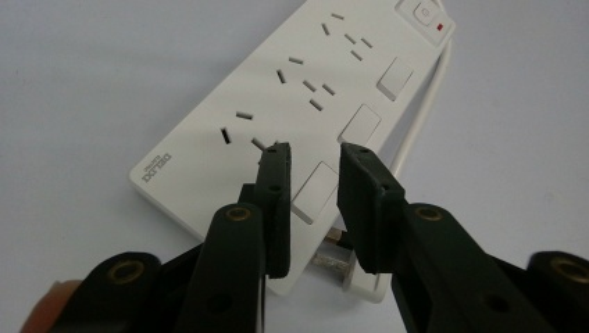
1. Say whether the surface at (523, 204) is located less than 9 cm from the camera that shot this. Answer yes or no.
No.
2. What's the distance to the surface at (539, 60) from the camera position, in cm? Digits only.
26.7
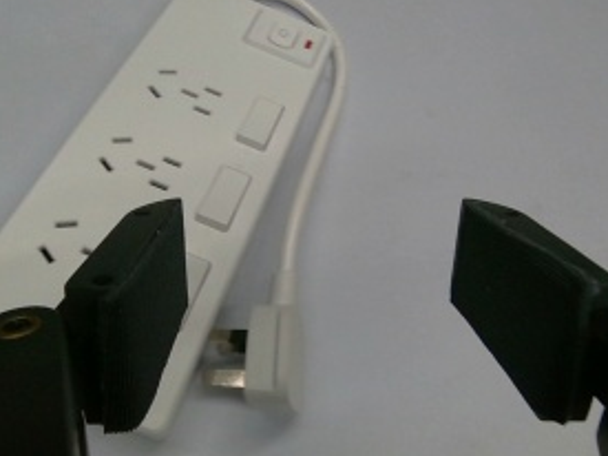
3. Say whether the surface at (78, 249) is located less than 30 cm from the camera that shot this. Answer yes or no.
Yes.
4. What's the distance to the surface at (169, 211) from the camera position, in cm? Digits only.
9.8
